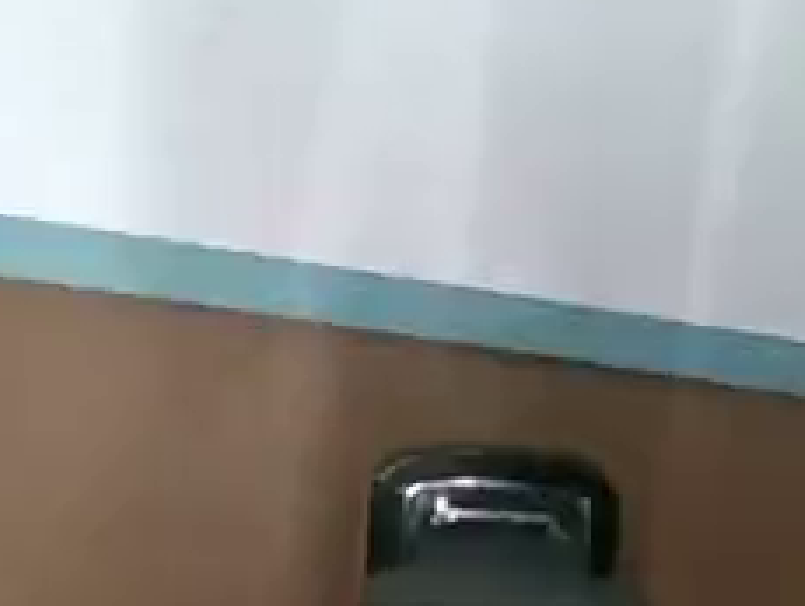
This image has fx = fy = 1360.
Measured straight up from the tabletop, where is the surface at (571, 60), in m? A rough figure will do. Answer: 0.00
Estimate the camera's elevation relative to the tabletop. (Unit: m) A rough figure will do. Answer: 0.21
